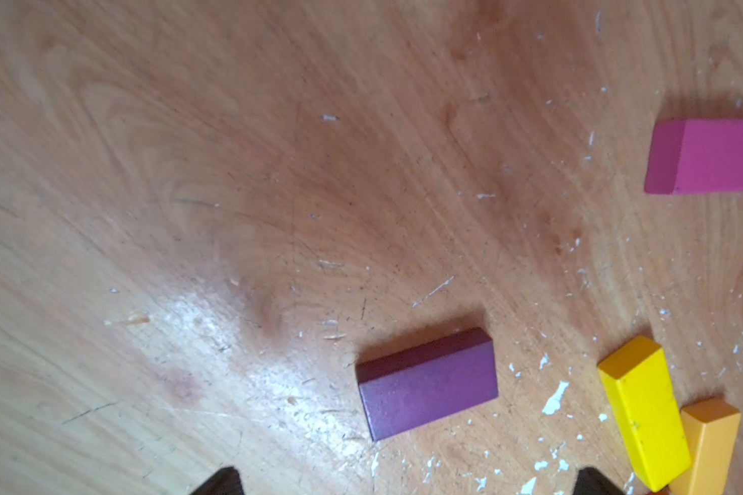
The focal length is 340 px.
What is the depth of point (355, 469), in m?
0.160
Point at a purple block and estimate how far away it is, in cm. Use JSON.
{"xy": [429, 384], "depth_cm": 14.0}
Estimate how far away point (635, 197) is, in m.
0.158
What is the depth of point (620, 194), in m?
0.156
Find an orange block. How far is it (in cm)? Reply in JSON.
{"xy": [706, 453], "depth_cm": 20.2}
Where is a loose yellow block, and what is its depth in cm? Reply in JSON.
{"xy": [644, 412], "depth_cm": 17.8}
